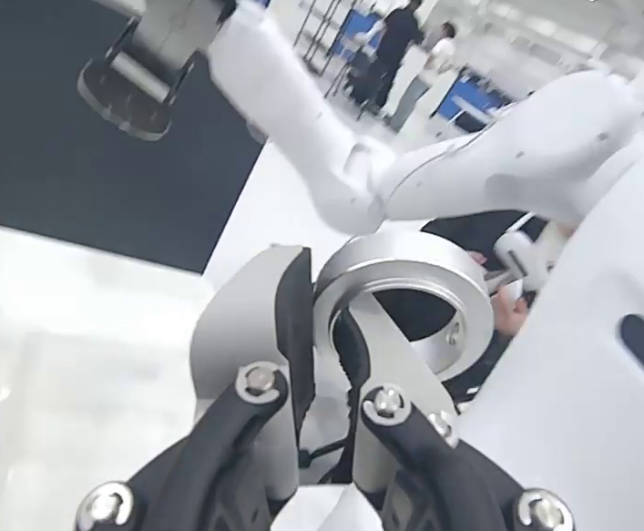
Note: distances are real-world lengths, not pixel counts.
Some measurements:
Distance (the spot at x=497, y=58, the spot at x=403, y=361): 284.3 in
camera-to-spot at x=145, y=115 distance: 11.7 in
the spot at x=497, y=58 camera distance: 244.8 in
